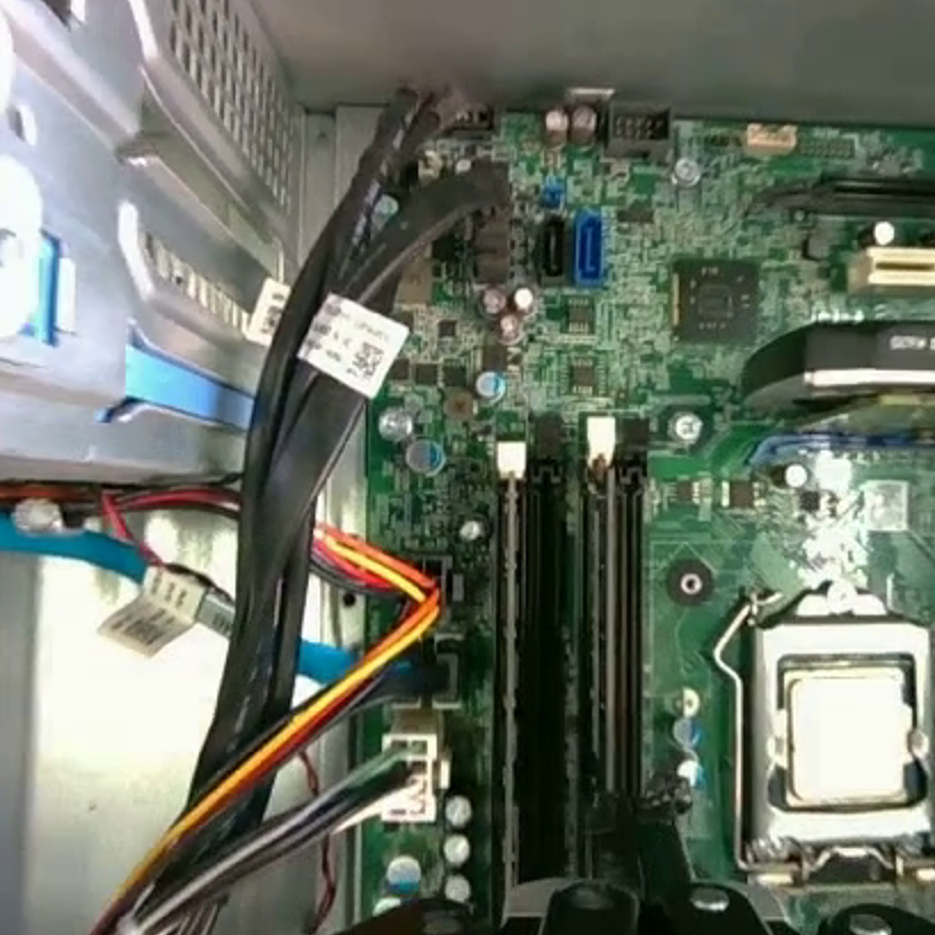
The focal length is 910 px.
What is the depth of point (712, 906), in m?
0.11
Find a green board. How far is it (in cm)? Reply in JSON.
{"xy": [892, 515], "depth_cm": 23.2}
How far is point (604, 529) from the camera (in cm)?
21.1
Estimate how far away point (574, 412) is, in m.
0.23
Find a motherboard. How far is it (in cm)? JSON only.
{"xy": [835, 469], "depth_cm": 23.1}
